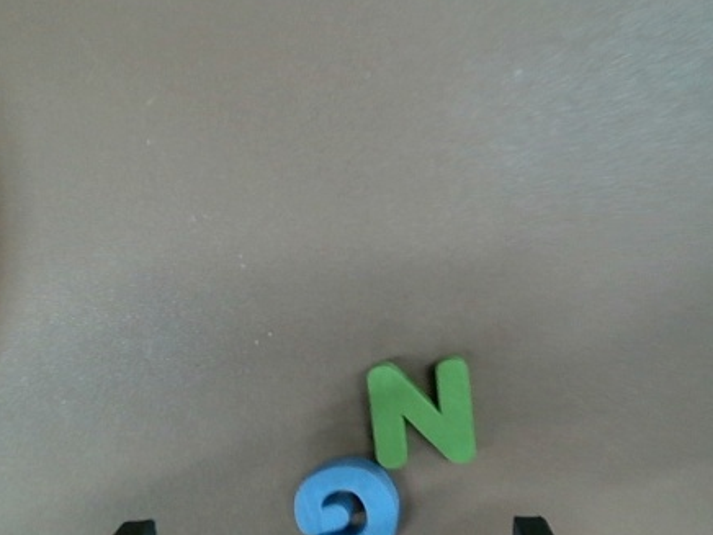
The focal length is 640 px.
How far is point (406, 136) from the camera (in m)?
0.185
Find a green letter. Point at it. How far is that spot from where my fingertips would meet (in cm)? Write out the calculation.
Where the fingertips would meet: pixel (335, 532), depth ≈ 16.4 cm
Green letter: pixel (396, 398), depth ≈ 18.6 cm
Ahead = object depth − fingertip depth = 18.6 − 16.4 = 2.2 cm
Right of the fingertips ≈ 1.7 cm
Down from the fingertips ≈ -3.1 cm
Total distance = √(ahead² + right² + down²) = √(2.2² + 1.7² + (-3.1)²) = 4.2 cm
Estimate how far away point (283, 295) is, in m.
0.195
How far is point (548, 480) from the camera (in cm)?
19.2
